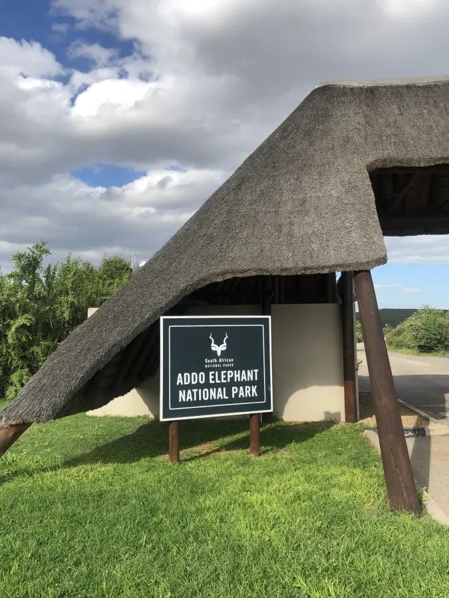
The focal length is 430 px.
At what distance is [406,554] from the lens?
338cm

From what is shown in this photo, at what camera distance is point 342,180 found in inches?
231

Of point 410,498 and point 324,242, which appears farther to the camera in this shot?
point 324,242

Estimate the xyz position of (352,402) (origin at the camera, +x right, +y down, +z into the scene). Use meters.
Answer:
(2.59, 2.10, 8.77)

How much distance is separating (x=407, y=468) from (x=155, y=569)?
8.45ft

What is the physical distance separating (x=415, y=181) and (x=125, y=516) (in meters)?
7.71

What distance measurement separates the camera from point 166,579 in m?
3.12

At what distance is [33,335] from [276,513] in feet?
36.8

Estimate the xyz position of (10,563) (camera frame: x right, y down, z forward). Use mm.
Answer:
(-1688, 2089, 3414)

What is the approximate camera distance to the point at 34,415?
16.0ft

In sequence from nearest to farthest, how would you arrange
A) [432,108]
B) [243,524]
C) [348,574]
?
[348,574], [243,524], [432,108]

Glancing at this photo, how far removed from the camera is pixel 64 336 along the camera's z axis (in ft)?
44.4

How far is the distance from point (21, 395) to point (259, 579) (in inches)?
138

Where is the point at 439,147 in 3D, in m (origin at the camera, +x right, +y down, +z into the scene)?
(3.09, -2.18, 6.22)

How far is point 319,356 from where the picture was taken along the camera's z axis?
9078 mm

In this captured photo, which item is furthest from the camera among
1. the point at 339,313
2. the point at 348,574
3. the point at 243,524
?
the point at 339,313

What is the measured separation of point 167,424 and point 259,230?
15.8 feet

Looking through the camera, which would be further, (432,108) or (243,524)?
(432,108)

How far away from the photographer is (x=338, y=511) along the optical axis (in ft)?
13.8

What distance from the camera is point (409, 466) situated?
170 inches

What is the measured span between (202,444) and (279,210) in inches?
157

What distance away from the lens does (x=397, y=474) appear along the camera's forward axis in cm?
429
